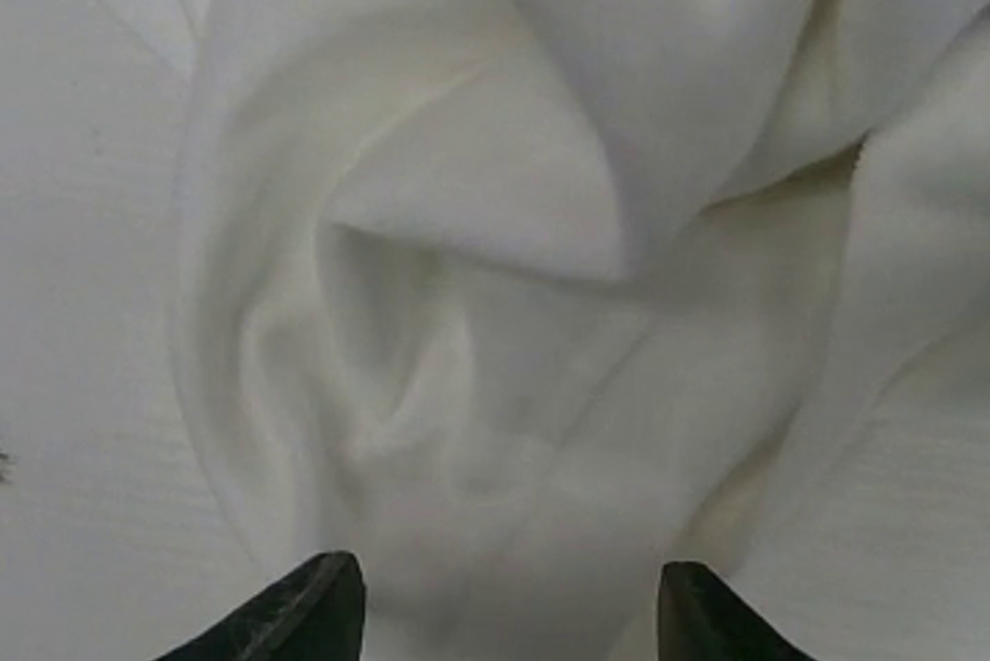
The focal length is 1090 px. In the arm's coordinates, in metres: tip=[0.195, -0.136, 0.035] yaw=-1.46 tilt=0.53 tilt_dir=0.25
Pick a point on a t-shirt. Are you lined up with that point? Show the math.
T-shirt: pixel (499, 330)
Spot straight below the gripper: (519, 514)
Gap right in the picture ~ -0.003 m
Gap up in the picture ~ 0.029 m
Picture right, in the arm's axes = (cos(yaw), sin(yaw)) = (cos(-1.46), sin(-1.46)) = (0.111, -0.994)
Picture up, in the arm's axes = (-sin(yaw), cos(yaw)) = (0.994, 0.111)
Move = gap right * picture right + gap up * picture up = -0.003 * (0.111, -0.994) + 0.029 * (0.994, 0.111) = (0.028, 0.006) m
New position = tip + move = (0.195, -0.136) + (0.028, 0.006) = (0.223, -0.130) m
Distance to move = sqrt(0.028**2 + 0.006**2) = 0.029 m
Lined up (within 0.02 m)? 0.029 >= 0.02, so no
